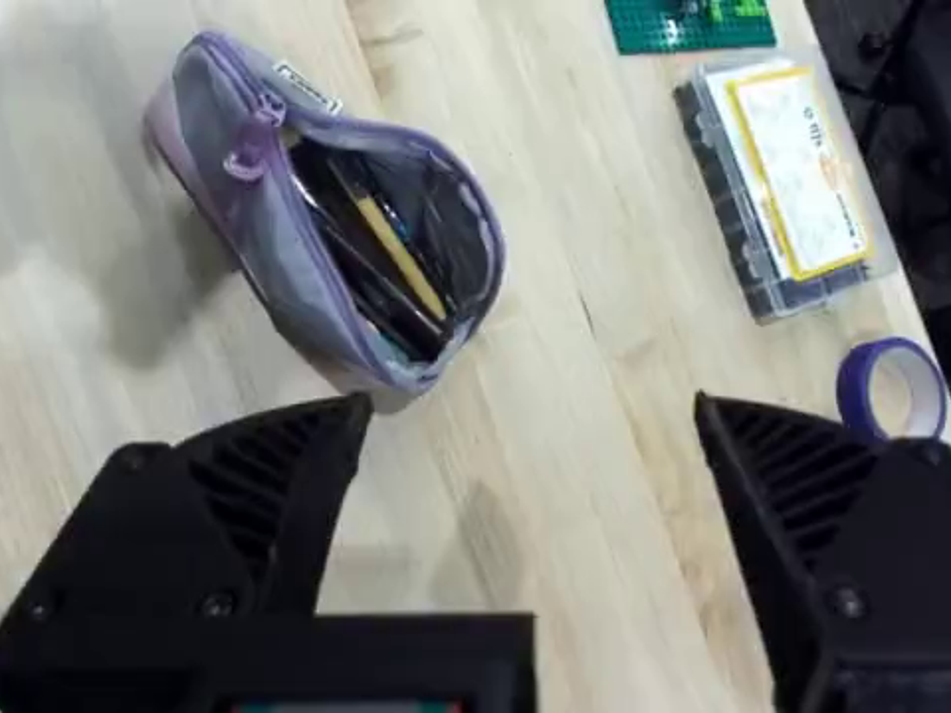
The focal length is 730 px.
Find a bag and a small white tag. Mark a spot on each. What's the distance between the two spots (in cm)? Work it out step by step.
Bag: at (232, 100), depth: about 34.1 cm
Small white tag: at (286, 70), depth: about 39.2 cm
Gap across the image: about 3.5 cm
Depth gap = 39.2 - 34.1 = 5.1 cm
Distance = sqrt(gap across the image^2 + depth gap^2) = sqrt(3.5^2 + 5.1^2) = 6.2 cm
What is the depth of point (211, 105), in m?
0.354
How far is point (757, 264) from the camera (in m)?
0.539
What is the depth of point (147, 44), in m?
0.415
